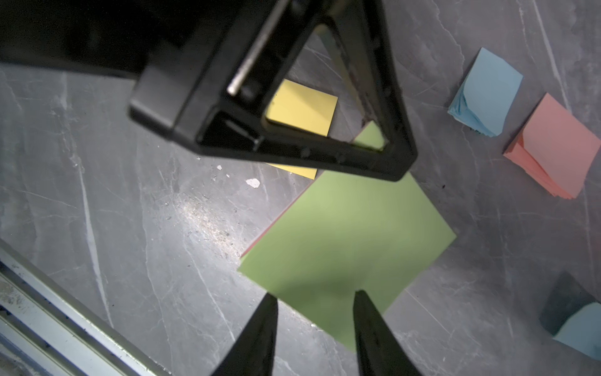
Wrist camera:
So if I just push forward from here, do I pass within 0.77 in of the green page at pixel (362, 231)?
no
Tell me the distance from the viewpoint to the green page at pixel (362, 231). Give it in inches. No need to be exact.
4
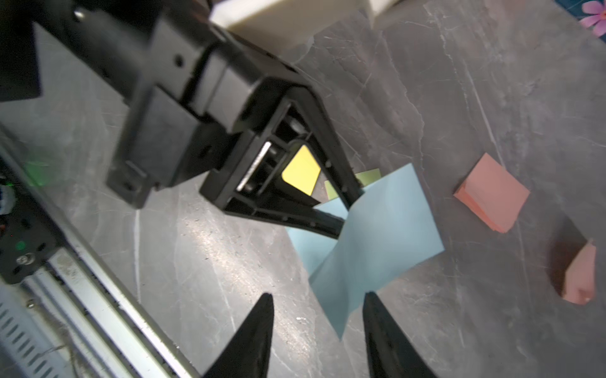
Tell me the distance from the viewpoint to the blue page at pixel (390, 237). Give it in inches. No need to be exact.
5
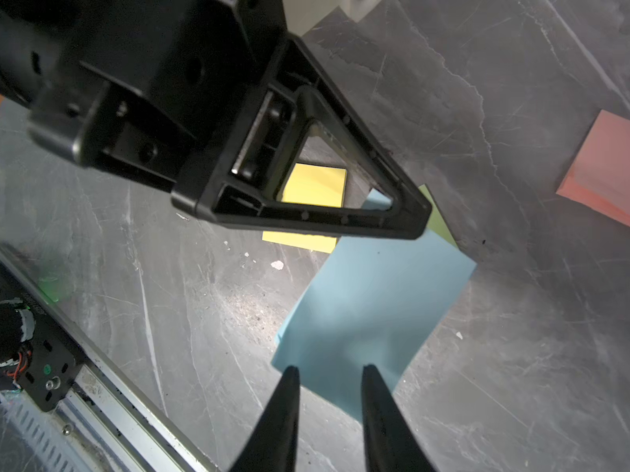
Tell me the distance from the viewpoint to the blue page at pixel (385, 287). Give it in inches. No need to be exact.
4
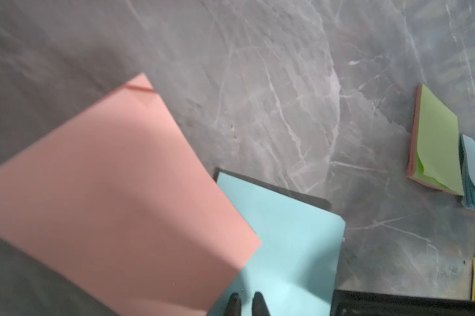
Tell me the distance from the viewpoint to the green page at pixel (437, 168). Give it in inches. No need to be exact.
7
